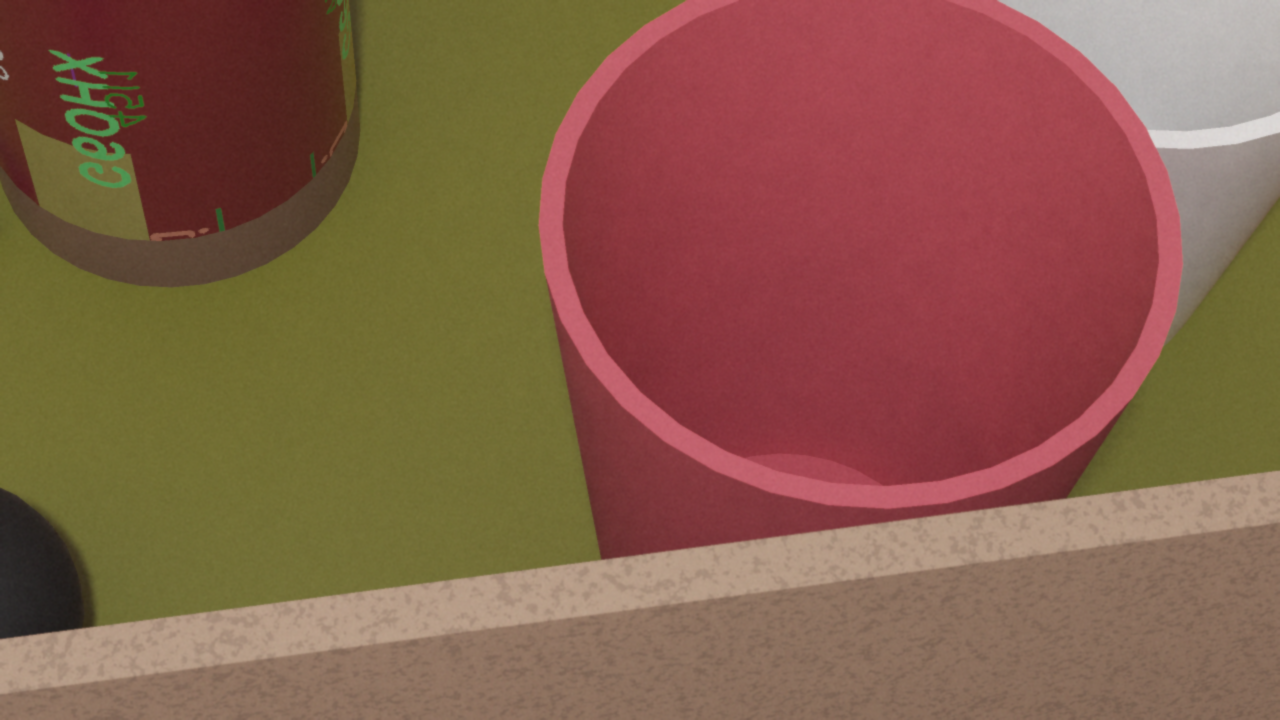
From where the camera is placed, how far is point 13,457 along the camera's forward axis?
448 millimetres

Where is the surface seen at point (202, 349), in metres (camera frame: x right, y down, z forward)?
(-0.075, -0.002, 0.460)

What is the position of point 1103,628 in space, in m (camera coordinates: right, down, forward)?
(0.047, 0.027, 0.274)

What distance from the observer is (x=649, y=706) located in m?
0.272

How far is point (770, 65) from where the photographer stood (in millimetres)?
371

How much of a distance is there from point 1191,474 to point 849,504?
150mm

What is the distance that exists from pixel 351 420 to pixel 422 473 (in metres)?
0.016

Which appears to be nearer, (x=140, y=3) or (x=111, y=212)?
(x=140, y=3)

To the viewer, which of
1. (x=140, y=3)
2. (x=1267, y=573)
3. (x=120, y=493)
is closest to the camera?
(x=1267, y=573)

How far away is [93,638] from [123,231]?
212 millimetres

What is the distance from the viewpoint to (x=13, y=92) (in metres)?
0.426

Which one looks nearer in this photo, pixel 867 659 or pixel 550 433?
pixel 867 659

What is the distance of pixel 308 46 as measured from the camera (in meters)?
0.432

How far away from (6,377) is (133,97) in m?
0.065

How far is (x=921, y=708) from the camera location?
0.285m

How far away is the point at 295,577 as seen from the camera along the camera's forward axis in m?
0.439

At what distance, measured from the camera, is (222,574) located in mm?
439

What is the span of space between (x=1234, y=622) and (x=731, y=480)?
0.069m

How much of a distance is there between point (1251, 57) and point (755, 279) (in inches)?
3.96

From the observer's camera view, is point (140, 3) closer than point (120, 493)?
Yes

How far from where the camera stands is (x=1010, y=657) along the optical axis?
277mm

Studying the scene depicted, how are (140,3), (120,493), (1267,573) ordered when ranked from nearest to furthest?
(1267,573) < (140,3) < (120,493)

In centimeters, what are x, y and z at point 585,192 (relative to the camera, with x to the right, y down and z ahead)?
(-0.7, -2.2, 35.6)
